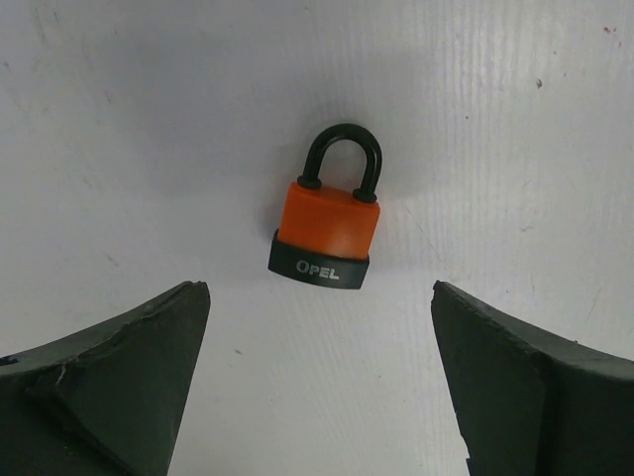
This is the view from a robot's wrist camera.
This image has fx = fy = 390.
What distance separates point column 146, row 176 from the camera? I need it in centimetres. 18.2 centimetres
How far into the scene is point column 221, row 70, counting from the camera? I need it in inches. 6.2 inches
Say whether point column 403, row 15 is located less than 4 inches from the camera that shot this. no
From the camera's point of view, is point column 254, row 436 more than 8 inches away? yes
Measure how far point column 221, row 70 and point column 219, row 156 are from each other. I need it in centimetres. 3.6 centimetres
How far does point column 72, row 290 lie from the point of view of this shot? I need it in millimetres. 221 millimetres
